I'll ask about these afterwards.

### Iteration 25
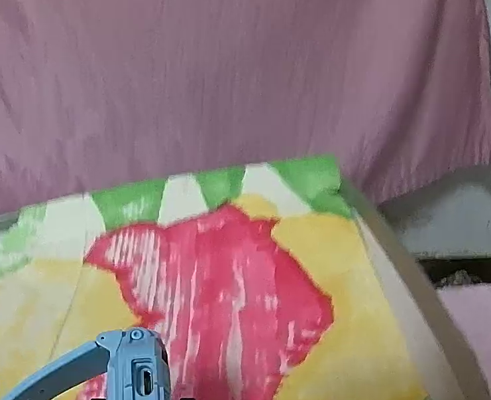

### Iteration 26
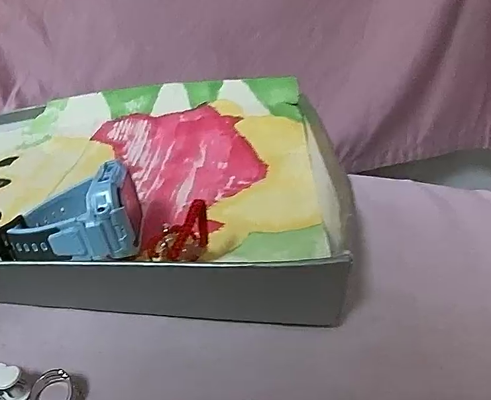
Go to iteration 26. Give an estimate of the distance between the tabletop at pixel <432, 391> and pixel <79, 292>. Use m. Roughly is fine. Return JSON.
{"value_m": 0.15}


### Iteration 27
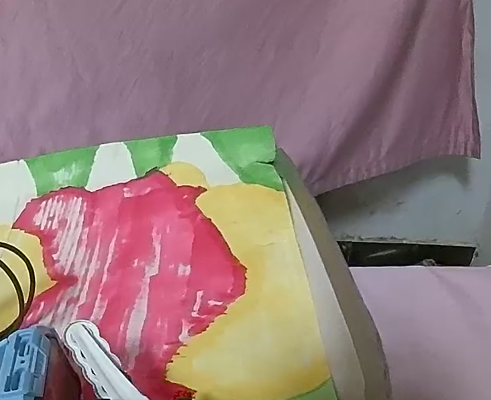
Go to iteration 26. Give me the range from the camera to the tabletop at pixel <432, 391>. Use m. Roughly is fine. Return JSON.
{"value_m": 0.14}

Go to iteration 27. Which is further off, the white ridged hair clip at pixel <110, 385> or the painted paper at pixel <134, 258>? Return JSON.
{"value": "painted paper"}

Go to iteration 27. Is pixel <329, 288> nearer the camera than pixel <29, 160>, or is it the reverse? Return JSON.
{"value": "pixel <329, 288>"}

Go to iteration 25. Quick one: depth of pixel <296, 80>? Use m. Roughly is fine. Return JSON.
{"value_m": 0.88}

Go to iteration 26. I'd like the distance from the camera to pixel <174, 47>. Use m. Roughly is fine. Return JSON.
{"value_m": 0.91}

